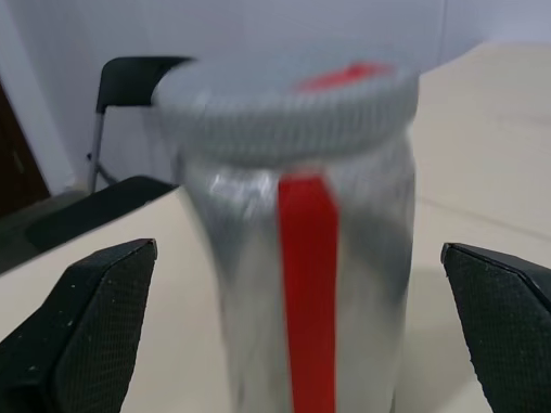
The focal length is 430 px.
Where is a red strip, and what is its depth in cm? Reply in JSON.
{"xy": [307, 206], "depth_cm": 7.7}
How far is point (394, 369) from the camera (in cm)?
11.7
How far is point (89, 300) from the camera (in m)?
0.068
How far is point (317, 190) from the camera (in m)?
0.077
